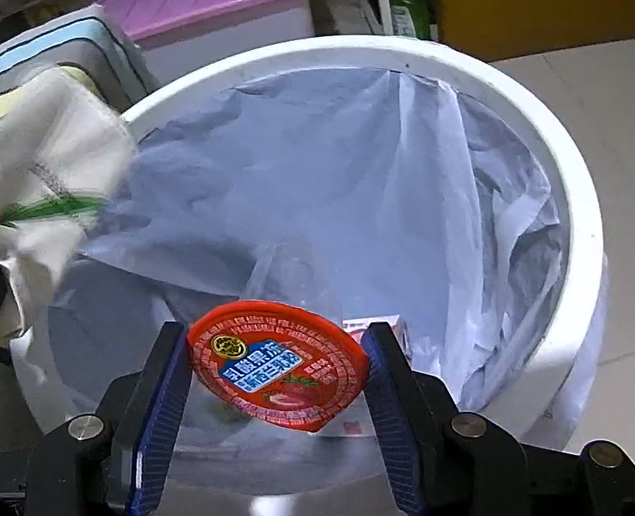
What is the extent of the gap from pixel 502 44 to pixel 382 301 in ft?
3.18

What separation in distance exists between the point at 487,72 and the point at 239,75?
5.37 inches

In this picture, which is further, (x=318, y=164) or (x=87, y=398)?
(x=318, y=164)

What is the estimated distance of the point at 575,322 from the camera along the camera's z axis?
0.405ft

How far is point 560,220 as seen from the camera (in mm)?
160

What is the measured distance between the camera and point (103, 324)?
8.57 inches

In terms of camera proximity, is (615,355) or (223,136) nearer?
(223,136)

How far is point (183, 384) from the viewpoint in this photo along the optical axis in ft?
0.35

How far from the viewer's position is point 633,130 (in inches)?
33.53

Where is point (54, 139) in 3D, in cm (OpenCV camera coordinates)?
(-7.4, -3.3, 11.7)

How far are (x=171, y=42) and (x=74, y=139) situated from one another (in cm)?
82.6

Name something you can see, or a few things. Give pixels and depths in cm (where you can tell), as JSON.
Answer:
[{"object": "small red-and-white packet", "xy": [356, 326]}, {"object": "red round foil-lidded jelly cup", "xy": [278, 364], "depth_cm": 11.2}]

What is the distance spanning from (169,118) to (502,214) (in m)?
0.18

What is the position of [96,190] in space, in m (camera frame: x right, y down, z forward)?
(-0.064, -0.019, 0.126)

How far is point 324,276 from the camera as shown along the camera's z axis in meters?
0.32

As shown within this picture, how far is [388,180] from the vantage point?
0.27 m

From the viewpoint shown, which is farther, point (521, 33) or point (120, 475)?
point (521, 33)

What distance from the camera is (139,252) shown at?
0.25 meters
